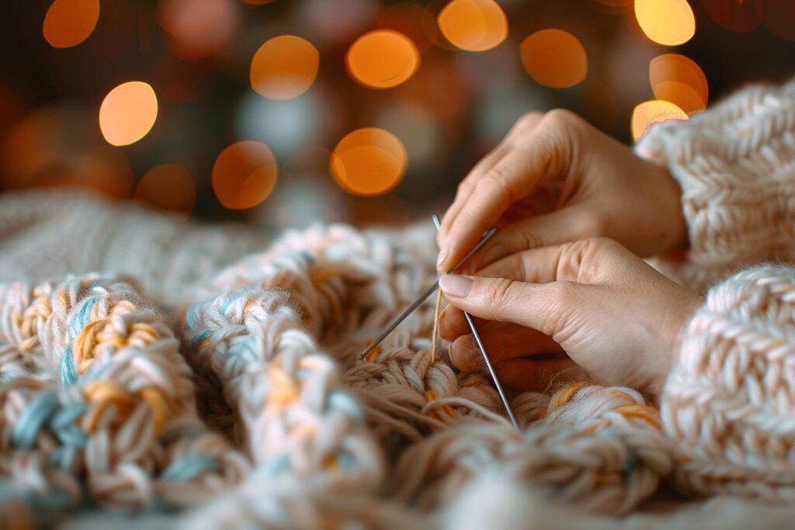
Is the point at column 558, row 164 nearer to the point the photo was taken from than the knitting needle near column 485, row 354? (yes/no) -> No
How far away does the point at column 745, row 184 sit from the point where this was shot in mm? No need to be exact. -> 512 mm
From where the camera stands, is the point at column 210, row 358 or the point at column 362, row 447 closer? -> The point at column 362, row 447
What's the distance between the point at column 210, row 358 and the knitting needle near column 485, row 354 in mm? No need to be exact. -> 132 mm
